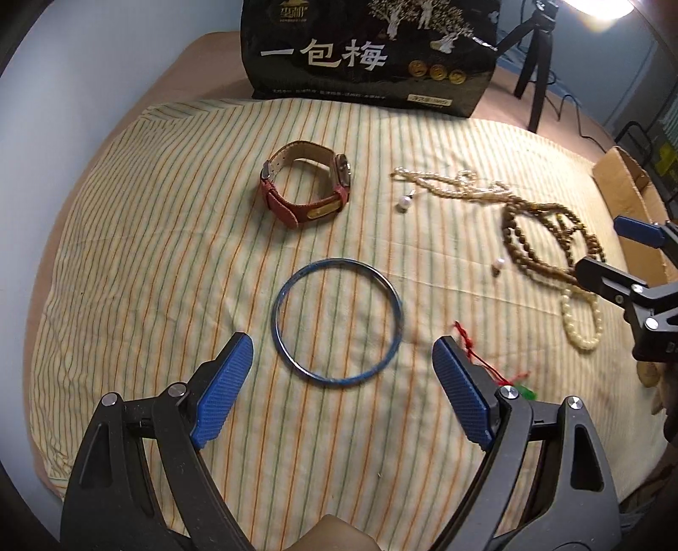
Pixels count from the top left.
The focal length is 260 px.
Prompt: If the striped cloth at (x=173, y=257) marks the destination, how far should the red-strap watch at (x=293, y=215) travel left/right, up/down and forward/back as the camera sees it?
Response: 83 mm to the left, then 24 mm down, then 0 mm forward

Prompt: which direction does the red-strap watch at (x=293, y=215) need to be dragged to reach the black snack bag at (x=408, y=54), right or left?
Response: right

Prompt: Is the red-strap watch at (x=293, y=215) too wide for the robot's fingers, which open to 33 mm? (Y/N)
Response: Y

Prompt: Is the black snack bag at (x=408, y=54) down or up from the red-strap watch at (x=293, y=215), going by the image?
Response: up

